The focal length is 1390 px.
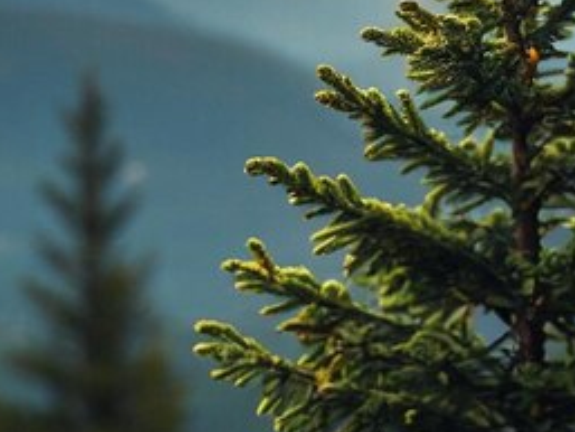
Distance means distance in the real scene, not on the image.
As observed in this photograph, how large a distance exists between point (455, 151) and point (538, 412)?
3.62ft

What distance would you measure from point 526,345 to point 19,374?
24.5m

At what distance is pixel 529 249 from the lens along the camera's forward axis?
19.1 feet

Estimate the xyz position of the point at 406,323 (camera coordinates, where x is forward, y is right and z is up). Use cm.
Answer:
(575, 49, -44)

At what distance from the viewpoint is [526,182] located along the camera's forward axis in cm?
580

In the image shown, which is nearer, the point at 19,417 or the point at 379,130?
the point at 379,130

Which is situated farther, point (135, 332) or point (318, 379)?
point (135, 332)

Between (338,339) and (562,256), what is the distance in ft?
3.14

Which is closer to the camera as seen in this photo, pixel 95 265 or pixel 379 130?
pixel 379 130

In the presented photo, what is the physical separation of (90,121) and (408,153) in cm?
2756

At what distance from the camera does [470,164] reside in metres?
5.75

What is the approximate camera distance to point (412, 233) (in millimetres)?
5597

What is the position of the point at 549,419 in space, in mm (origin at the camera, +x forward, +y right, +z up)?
(5643, 1047, -814)

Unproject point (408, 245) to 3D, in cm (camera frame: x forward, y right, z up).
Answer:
(567, 49, -12)

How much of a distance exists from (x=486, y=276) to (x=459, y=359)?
41 cm

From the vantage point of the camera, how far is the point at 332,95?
5.39m

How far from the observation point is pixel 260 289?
5462mm

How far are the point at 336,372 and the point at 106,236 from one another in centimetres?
2584

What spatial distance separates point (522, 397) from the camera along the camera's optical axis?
18.2 ft

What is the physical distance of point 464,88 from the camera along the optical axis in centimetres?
567

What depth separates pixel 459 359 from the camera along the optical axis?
5.54m
